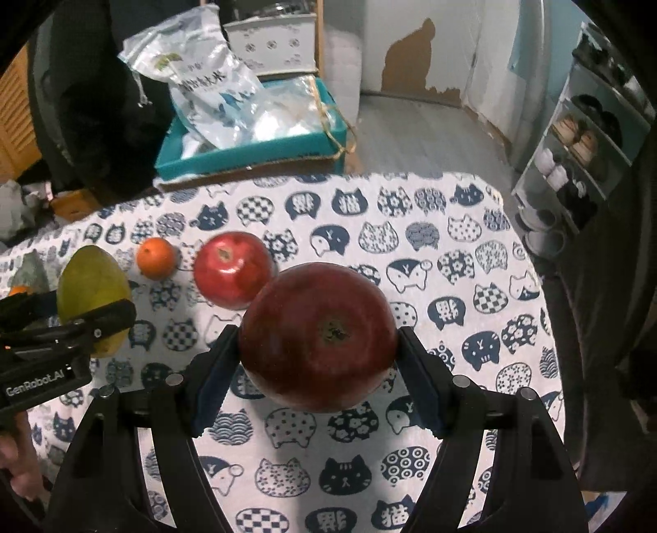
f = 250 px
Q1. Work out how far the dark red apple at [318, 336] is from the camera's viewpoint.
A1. About 8.8 cm from the camera.

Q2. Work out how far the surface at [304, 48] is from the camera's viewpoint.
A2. About 45.2 cm from the camera.

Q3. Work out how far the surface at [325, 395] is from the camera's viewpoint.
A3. About 8.8 cm from the camera.

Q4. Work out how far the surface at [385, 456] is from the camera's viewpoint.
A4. About 15.7 cm from the camera.

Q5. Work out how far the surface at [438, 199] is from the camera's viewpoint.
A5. About 27.0 cm from the camera.

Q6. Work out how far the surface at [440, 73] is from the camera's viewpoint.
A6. About 108.2 cm from the camera.

